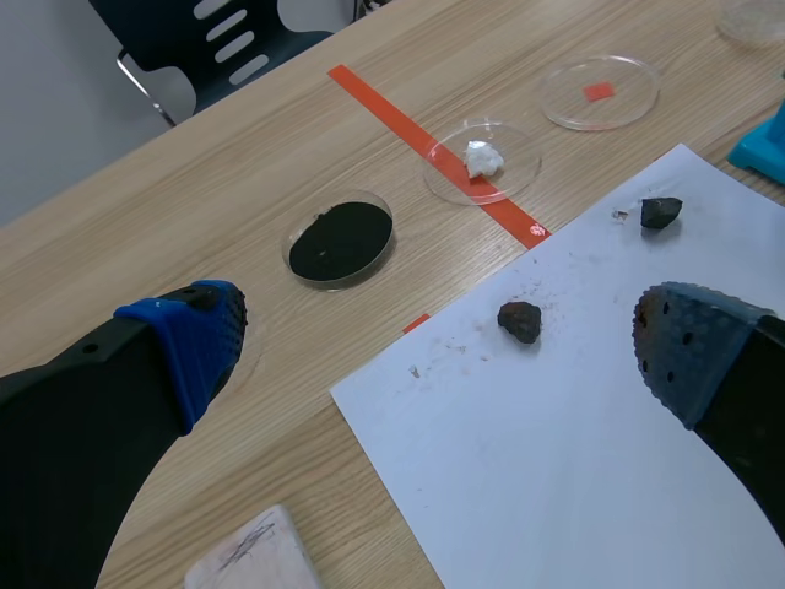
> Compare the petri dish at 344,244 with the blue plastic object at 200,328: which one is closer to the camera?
the blue plastic object
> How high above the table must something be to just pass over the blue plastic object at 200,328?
around 20.8cm
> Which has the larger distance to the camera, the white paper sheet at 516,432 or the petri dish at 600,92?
the petri dish
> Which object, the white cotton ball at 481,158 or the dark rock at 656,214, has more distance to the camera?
the white cotton ball
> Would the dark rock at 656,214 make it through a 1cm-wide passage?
no
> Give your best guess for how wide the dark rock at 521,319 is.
around 2.3cm
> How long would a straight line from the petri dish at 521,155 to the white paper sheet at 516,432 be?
around 21.9cm
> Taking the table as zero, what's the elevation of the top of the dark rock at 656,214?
around 1.8cm
